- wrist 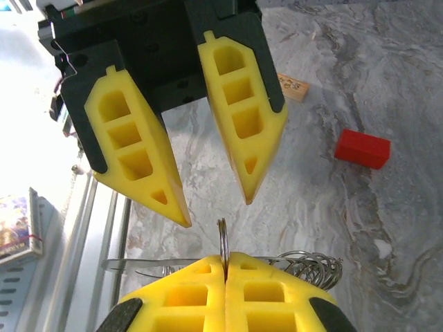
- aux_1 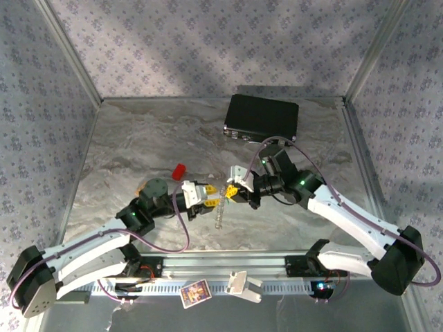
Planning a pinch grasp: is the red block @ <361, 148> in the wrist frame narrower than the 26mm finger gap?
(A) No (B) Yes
(A) No

